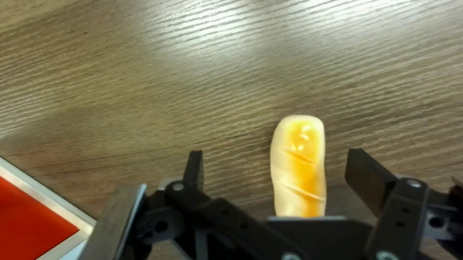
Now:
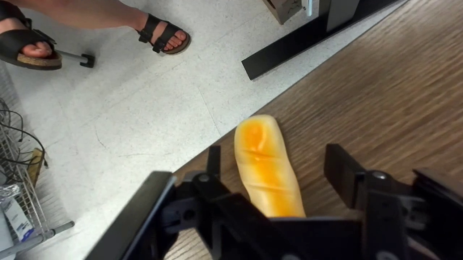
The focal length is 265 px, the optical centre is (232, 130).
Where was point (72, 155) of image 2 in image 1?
out of view
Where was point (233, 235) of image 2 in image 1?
on the gripper
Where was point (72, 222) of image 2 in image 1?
out of view
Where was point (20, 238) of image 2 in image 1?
out of view
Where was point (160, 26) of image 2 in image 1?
out of view
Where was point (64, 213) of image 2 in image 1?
out of view
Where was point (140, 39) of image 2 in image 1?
out of view
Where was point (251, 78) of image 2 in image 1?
out of view
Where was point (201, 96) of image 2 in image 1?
out of view
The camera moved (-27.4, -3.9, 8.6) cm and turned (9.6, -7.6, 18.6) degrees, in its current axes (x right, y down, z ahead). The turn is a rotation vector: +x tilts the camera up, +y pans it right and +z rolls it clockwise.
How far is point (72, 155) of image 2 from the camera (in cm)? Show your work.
In image 1: out of view, so can't triangulate
Depth ≈ 112.3 cm
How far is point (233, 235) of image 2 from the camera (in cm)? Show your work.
In image 1: it moves with the camera, so can't triangulate
Depth ≈ 8.5 cm
